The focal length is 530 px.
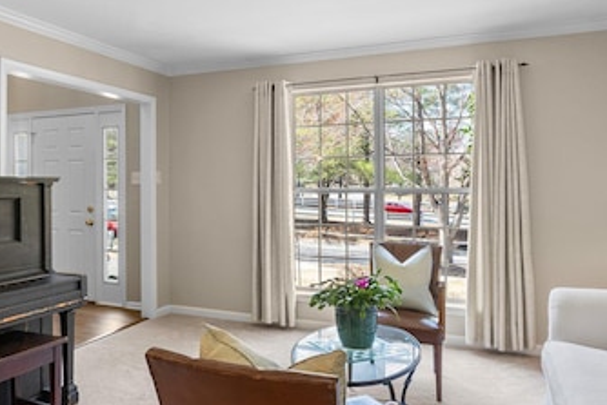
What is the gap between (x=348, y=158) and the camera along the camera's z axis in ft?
16.0

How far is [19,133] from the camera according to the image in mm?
5608

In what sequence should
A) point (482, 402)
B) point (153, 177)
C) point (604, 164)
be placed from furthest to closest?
point (153, 177)
point (604, 164)
point (482, 402)

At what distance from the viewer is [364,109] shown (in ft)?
15.8

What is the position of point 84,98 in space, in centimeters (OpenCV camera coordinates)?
(-235, -111, 532)

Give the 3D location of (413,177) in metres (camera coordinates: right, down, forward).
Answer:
(0.91, -0.23, 4.69)

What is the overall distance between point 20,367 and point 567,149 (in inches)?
156

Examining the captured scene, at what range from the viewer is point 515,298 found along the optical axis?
13.9 ft

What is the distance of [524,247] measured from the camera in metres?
4.24

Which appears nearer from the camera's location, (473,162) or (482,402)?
(482,402)

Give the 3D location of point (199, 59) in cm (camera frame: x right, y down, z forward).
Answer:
(-100, -135, 481)

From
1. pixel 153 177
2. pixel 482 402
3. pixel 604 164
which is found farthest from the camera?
pixel 153 177

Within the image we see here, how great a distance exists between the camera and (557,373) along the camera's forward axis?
2.52 metres

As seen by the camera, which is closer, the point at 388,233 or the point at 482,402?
the point at 482,402

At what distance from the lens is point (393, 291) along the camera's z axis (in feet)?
9.42

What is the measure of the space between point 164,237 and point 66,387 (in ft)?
7.80

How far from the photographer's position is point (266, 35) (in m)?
4.12

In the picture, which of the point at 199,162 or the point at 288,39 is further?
the point at 199,162

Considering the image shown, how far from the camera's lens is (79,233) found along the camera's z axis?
17.8ft

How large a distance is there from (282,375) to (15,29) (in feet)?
10.8

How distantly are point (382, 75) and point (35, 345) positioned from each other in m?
3.40

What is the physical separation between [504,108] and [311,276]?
218 cm

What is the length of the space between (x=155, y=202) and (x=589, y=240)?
3.64 meters
